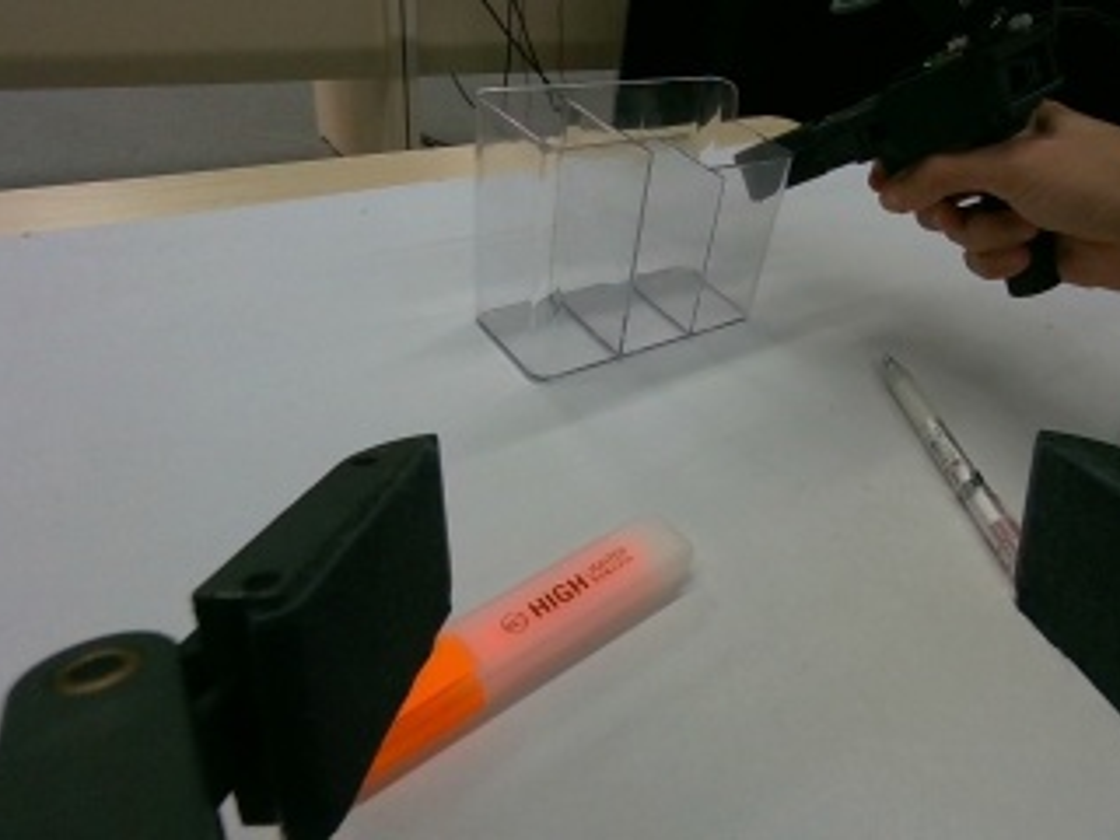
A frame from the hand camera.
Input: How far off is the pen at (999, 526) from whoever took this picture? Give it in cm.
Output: approx. 29.1 centimetres
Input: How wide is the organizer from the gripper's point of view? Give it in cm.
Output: approx. 13.2 centimetres
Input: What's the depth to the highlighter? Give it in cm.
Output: approx. 21.0 centimetres
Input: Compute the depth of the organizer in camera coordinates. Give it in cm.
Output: approx. 27.9 centimetres
